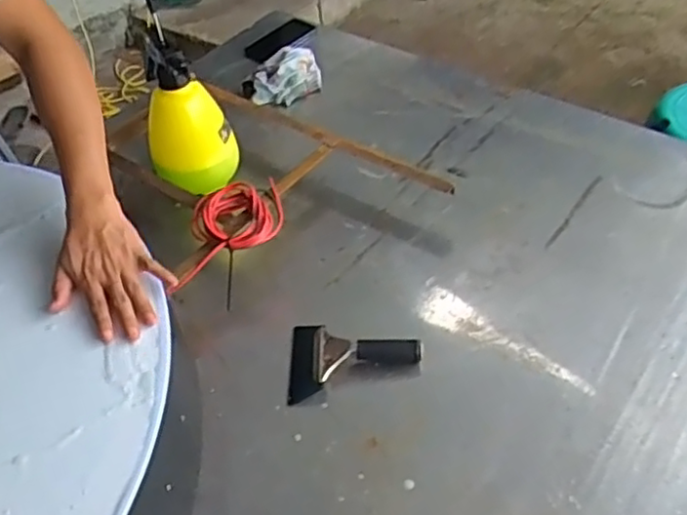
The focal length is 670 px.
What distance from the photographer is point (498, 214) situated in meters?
1.12

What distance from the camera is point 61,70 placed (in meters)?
0.87

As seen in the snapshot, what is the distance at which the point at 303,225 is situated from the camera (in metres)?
1.12

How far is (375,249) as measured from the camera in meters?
1.06

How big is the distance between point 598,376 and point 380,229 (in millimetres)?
408

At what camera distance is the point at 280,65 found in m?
1.38

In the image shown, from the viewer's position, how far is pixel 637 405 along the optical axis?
0.83 metres

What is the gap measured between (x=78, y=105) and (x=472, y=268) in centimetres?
59.3

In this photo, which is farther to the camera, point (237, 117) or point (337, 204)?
point (237, 117)

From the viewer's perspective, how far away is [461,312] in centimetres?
95.1

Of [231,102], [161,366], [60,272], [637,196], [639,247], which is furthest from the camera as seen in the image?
[231,102]

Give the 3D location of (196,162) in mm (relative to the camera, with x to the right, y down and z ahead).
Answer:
(-240, -156, 1112)

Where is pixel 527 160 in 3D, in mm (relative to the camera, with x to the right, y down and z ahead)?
(337, -178, 1219)

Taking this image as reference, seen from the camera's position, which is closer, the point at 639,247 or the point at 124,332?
the point at 124,332

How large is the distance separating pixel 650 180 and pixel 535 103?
0.920ft

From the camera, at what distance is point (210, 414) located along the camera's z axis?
2.866ft

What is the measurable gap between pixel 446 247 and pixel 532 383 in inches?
10.90

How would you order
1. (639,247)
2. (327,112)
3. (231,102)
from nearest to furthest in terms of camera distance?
(639,247) < (231,102) < (327,112)

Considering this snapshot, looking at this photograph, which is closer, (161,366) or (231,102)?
(161,366)

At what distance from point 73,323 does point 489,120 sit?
0.86 meters

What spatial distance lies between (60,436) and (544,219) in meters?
0.77

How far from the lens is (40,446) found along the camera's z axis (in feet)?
2.24

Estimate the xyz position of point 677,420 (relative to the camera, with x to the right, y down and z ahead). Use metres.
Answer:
(0.409, 0.200, 0.806)
